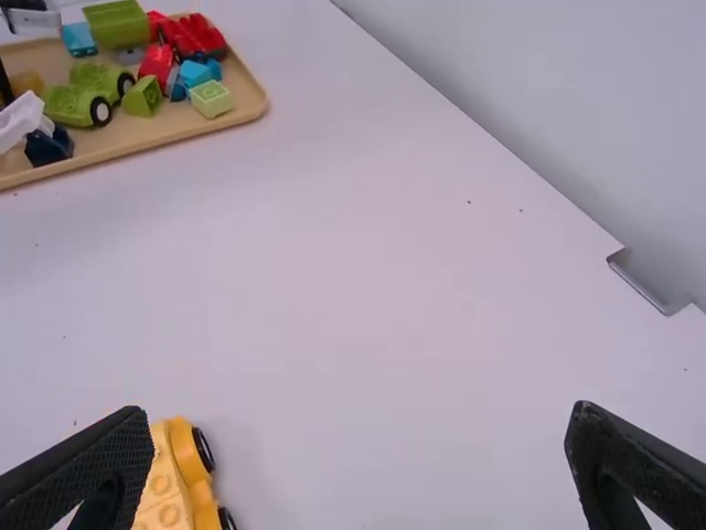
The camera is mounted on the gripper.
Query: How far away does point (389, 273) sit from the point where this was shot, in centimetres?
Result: I'd say 35 centimetres.
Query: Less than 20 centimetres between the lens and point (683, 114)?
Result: No.
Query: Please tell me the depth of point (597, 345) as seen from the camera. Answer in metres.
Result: The camera is 0.32 metres from point (597, 345).
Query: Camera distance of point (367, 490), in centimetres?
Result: I'd estimate 25 centimetres.
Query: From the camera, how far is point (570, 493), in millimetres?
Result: About 255 millimetres from the camera.
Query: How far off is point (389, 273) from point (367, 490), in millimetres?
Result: It comes to 161 millimetres.
